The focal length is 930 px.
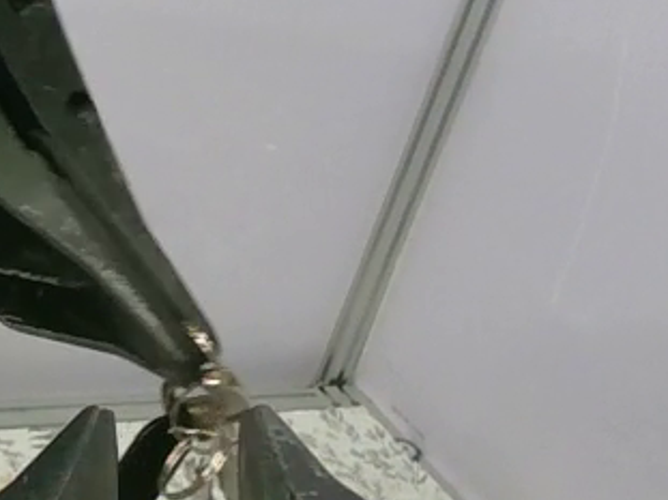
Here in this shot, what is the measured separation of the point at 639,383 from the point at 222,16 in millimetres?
508

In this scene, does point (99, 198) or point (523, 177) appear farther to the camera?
point (523, 177)

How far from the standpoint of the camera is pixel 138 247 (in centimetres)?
25.2

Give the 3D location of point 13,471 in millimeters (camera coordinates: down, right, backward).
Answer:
(199, -287, -793)

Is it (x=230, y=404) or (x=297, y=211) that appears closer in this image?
(x=230, y=404)

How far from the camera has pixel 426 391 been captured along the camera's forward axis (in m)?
1.085

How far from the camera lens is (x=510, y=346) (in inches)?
39.18

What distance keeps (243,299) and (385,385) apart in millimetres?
211

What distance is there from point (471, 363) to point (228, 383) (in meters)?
0.809

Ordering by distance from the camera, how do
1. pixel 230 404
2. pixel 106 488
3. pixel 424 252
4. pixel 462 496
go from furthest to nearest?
pixel 424 252 → pixel 462 496 → pixel 230 404 → pixel 106 488

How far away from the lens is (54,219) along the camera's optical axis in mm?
245

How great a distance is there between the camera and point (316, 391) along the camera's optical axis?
3.745 feet

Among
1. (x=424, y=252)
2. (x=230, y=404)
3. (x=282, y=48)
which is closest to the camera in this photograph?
(x=230, y=404)

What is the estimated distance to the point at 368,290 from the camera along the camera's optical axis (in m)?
1.143

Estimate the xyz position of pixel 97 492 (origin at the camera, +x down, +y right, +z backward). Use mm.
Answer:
(31, -30, -114)

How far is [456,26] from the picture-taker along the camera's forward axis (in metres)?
1.040

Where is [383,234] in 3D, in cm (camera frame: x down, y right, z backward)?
(-1.6, 5.3, -111.8)

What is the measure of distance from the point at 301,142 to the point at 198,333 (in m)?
0.767

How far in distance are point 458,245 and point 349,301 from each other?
0.546 ft

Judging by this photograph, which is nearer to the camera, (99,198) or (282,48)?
(99,198)

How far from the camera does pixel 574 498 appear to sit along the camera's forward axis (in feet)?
3.036

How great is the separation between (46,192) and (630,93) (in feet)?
2.456

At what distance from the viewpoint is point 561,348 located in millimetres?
945
